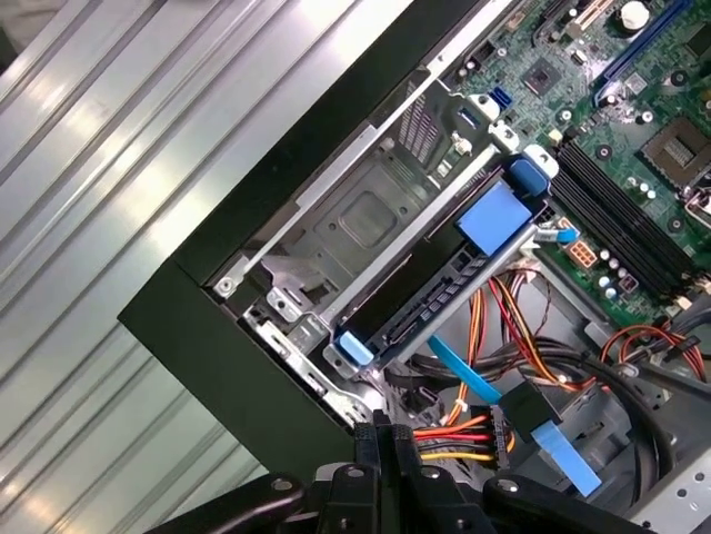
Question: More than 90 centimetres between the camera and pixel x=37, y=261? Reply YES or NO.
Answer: NO

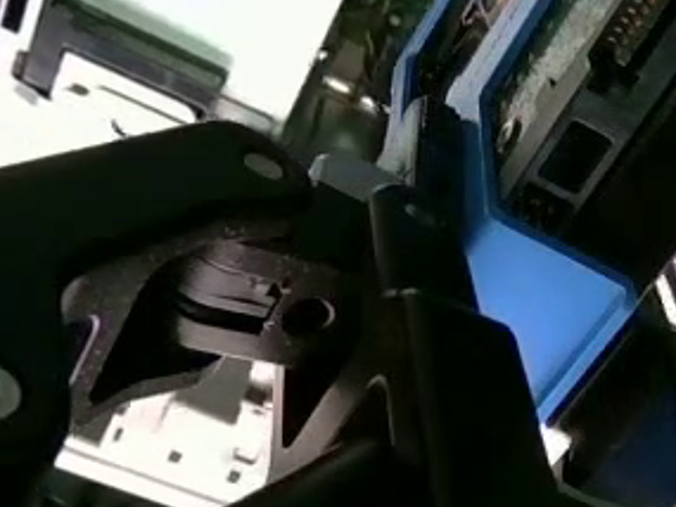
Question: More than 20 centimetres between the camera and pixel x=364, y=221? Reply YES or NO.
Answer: NO

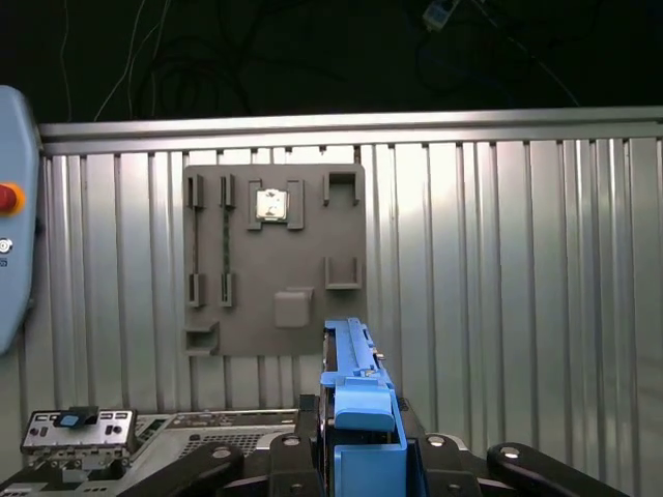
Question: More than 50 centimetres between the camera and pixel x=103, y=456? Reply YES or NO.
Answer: NO

